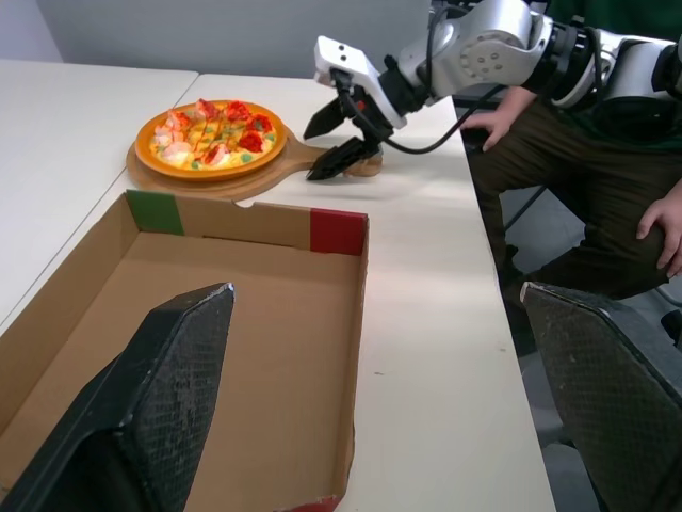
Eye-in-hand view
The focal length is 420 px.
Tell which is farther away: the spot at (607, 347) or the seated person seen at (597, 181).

That's the seated person seen at (597, 181).

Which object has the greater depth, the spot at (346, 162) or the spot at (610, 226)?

It's the spot at (610, 226).

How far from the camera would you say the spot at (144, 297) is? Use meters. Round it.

Maybe 0.34 m.

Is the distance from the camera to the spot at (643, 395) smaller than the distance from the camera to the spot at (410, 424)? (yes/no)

Yes

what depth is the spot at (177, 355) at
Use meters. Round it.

I'd say 0.07 m.

